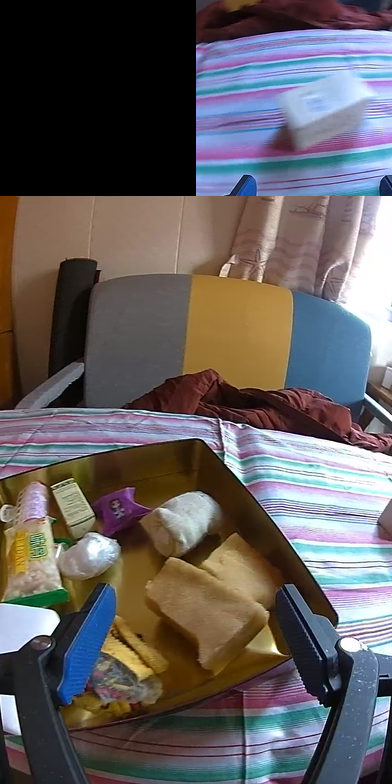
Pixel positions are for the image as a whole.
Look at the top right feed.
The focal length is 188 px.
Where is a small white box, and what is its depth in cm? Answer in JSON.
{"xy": [325, 109], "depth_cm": 19.4}
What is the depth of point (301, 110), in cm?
19.4
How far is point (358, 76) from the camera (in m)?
0.295
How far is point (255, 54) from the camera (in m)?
0.331
